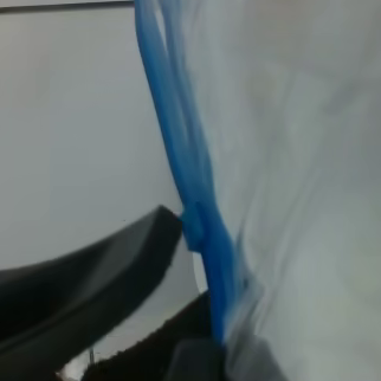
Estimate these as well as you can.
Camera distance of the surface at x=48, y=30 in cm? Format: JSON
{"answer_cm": 73.0}

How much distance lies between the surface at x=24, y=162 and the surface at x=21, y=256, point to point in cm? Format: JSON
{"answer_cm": 11.6}

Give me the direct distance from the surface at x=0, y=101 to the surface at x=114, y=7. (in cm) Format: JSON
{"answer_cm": 15.3}

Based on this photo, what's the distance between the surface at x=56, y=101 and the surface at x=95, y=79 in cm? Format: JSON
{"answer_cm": 4.7}

